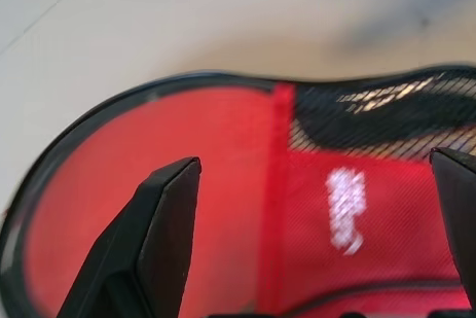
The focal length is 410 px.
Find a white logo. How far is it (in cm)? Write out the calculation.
Pixel: (344, 182)
Endpoints: (330, 212), (364, 210)
Size in the image = √((364 − 330)² + (212 − 210)²) = 34 px
Actual size ≈ 1.6 cm
Distance = focal length × actual size / size in the image = 410 × 1.6 / 34 = 19.3 cm
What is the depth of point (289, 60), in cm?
29.7
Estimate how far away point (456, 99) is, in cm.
22.0
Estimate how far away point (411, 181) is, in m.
0.195
